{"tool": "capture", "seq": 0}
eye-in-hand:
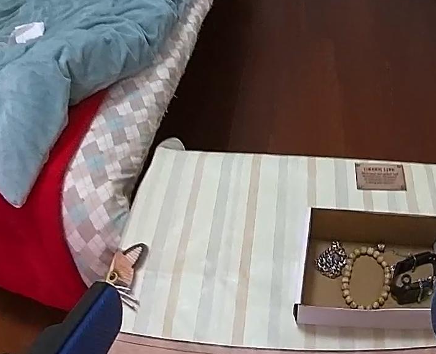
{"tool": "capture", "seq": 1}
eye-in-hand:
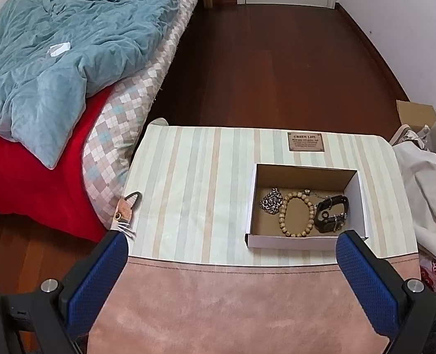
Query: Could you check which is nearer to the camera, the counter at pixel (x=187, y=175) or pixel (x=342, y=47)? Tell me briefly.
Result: The counter at pixel (x=187, y=175).
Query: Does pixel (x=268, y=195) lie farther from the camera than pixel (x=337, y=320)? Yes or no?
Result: Yes
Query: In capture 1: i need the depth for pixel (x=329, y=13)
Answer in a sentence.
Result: The camera is 70.5 inches from pixel (x=329, y=13).
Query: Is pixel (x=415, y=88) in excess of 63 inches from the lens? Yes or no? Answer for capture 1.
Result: No
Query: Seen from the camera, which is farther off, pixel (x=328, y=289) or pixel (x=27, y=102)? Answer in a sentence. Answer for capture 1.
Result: The farther one is pixel (x=27, y=102).
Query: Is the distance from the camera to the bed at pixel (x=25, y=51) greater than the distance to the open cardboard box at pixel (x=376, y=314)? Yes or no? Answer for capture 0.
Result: Yes
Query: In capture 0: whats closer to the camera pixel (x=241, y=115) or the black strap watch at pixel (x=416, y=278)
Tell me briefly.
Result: The black strap watch at pixel (x=416, y=278), it seems.
